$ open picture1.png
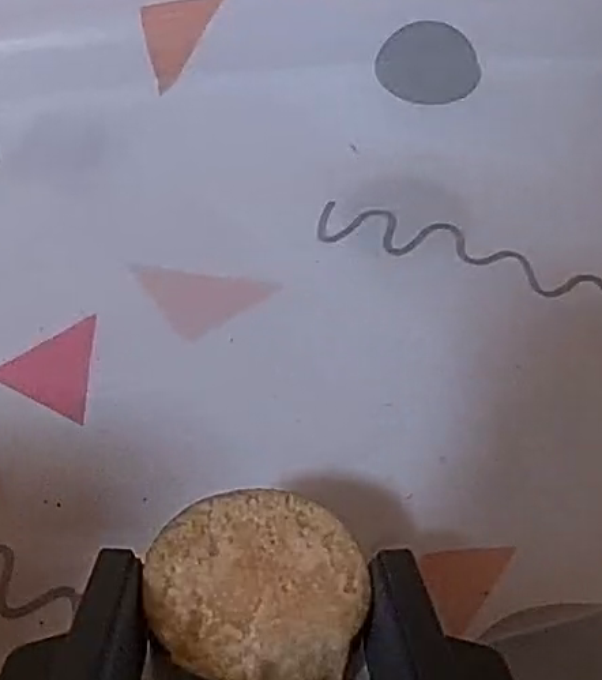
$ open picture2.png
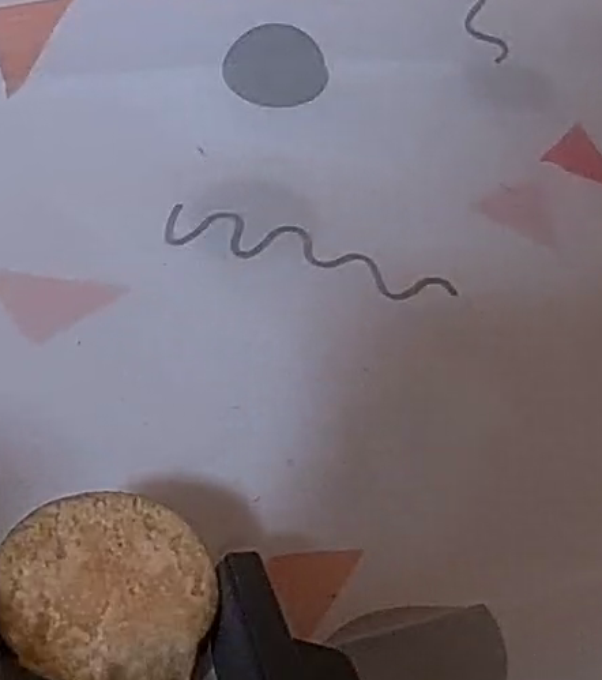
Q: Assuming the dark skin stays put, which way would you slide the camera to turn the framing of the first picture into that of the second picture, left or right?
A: right
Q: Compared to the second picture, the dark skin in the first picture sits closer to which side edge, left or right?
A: right
